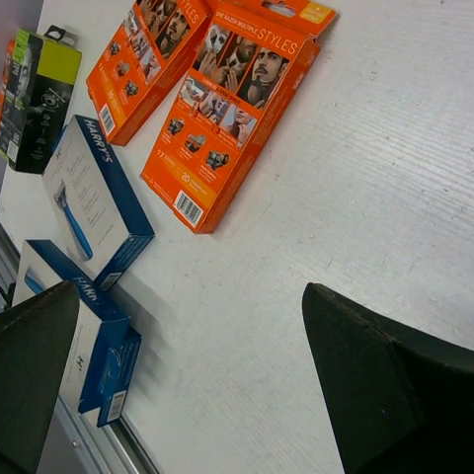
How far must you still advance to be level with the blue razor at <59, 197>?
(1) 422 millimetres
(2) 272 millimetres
(2) 272 millimetres
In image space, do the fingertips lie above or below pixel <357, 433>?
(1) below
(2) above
(2) above
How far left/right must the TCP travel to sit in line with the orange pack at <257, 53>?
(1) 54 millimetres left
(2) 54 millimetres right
(2) 54 millimetres right
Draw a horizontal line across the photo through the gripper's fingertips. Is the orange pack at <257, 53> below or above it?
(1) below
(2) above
(2) above
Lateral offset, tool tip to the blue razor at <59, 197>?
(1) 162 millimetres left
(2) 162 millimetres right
(1) 162 millimetres left
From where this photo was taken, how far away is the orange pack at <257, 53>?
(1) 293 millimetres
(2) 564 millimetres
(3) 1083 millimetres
(1) 293 millimetres
